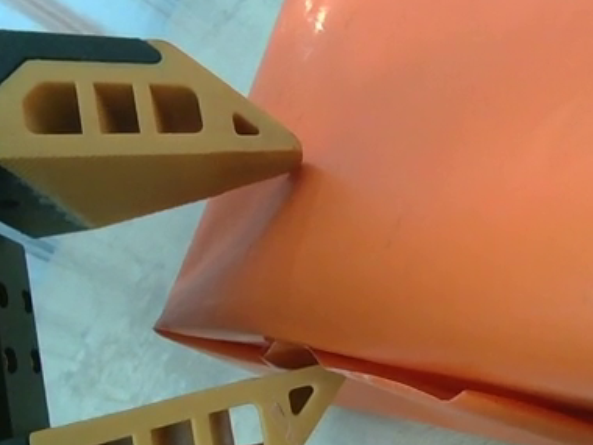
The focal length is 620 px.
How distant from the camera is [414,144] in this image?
0.360 ft

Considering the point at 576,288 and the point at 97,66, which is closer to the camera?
the point at 576,288

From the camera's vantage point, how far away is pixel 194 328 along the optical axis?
5.82 inches

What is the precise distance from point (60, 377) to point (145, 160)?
0.375m

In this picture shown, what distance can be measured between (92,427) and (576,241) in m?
0.081

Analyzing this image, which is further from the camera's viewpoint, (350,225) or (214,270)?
(214,270)

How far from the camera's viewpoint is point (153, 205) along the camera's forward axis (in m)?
0.151

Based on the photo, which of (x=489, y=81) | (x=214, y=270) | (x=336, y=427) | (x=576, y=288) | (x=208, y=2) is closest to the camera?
(x=576, y=288)

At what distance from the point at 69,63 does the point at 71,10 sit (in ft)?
2.028

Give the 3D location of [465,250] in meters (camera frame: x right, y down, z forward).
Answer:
(0.024, 0.004, 0.088)

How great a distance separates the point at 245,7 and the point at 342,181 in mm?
393

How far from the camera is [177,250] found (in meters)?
0.373

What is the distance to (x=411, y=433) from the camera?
0.564 feet

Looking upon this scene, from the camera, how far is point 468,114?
101 millimetres

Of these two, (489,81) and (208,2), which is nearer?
(489,81)

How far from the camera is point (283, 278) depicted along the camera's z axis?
0.126 metres

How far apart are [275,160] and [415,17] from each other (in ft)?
0.135

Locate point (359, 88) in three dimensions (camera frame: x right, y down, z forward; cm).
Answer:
(1.4, -2.9, 13.6)

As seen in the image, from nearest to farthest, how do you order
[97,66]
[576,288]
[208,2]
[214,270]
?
1. [576,288]
2. [97,66]
3. [214,270]
4. [208,2]

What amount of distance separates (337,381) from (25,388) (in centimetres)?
7.6

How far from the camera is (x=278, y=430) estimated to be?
115mm

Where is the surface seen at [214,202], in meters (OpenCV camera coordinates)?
(-0.023, -0.005, 0.174)

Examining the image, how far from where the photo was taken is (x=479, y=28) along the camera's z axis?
0.110 m
